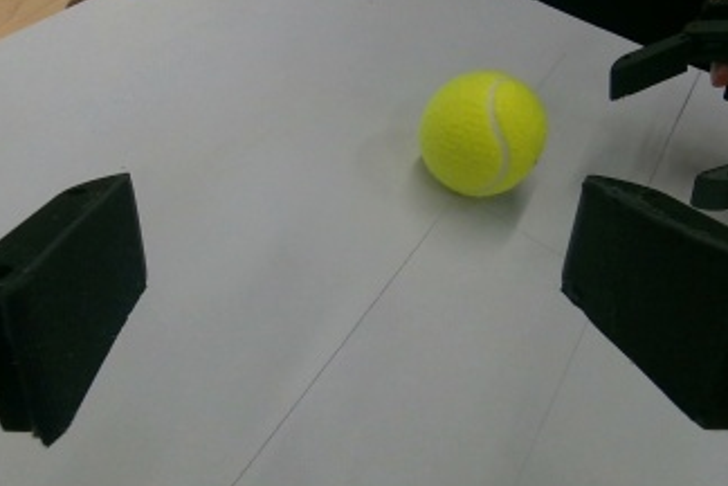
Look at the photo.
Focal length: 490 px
A gripper closing on the ball at column 484, row 131 needs an opening of about 6.2 centimeters.
Looking through the camera, the ball at column 484, row 131 is about 23.9 centimeters away.
